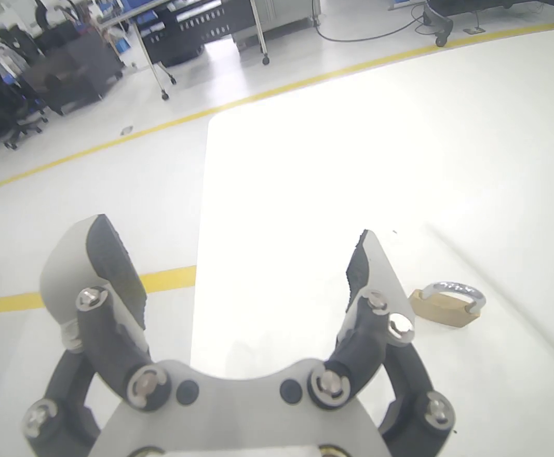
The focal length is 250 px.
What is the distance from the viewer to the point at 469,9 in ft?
5.800

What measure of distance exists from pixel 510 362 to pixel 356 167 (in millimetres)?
239

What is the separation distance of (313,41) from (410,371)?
2.981 m

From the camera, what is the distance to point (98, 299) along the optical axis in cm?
7.3

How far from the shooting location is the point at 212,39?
230.9 cm

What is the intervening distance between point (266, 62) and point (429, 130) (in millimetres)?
2470

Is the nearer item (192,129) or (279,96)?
(279,96)

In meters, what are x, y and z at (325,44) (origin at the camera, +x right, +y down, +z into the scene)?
(0.460, -1.712, 2.272)

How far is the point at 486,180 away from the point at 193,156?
66.80 inches

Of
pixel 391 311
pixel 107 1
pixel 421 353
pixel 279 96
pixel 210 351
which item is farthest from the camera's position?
pixel 107 1

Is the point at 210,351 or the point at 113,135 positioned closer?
the point at 210,351

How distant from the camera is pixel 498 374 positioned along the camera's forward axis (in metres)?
0.191

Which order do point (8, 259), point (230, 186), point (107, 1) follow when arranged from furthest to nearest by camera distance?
1. point (107, 1)
2. point (8, 259)
3. point (230, 186)

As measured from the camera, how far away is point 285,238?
0.293 metres

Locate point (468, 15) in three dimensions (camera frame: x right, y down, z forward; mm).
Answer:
(1585, -1741, 1967)

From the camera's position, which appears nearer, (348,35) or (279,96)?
(279,96)

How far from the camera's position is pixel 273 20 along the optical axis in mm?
2462

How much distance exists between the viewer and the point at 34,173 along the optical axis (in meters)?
2.235

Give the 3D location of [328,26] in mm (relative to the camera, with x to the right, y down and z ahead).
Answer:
(543, -2100, 2515)

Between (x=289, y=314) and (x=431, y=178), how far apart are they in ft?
0.732

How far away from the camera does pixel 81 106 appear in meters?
3.142

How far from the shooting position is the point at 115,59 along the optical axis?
3.317 meters

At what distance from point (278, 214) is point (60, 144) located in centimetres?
346.0
